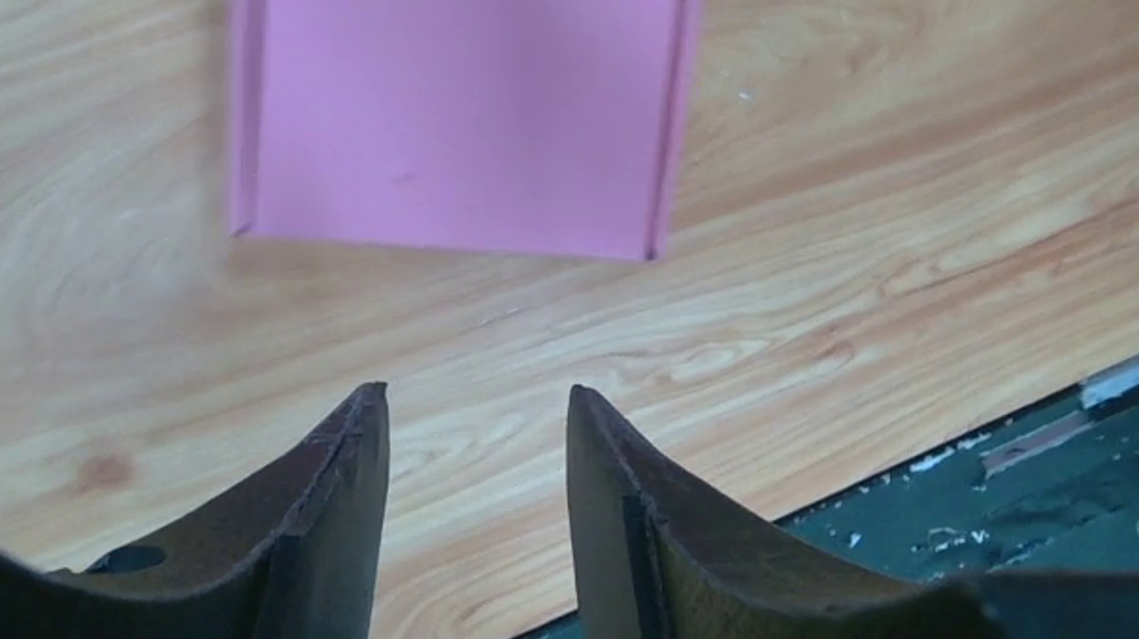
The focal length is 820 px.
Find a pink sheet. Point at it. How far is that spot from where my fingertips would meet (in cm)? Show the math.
Where the fingertips would meet: at (476, 401), depth: about 14.9 cm
Pink sheet: at (461, 89), depth: about 22.6 cm
Forward = object depth - fingertip depth = 22.6 - 14.9 = 7.7 cm
Right of the fingertips: about -0.5 cm
Down from the fingertips: about -7.7 cm
Distance = sqrt(forward^2 + right^2 + down^2) = sqrt(7.7^2 + (-0.5)^2 + (-7.7)^2) = 10.9 cm
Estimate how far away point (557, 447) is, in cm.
28.5
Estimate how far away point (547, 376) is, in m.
0.278
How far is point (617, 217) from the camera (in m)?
0.245
